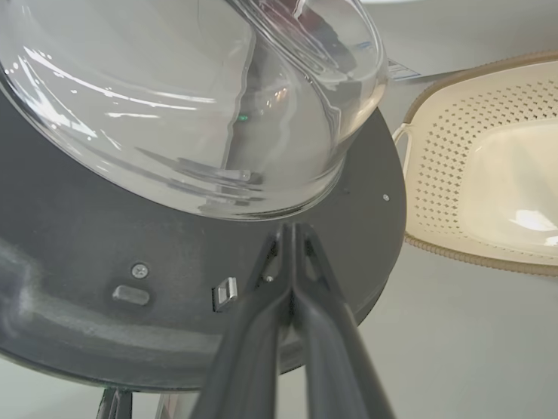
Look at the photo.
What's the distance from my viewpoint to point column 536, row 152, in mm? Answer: 475
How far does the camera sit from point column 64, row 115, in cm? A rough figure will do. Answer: 15
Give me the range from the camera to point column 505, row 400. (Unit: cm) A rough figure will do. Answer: 43
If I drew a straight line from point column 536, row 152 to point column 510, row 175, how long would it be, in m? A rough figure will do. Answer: 0.04
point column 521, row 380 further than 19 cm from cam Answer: Yep
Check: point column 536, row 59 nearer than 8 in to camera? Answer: Nope
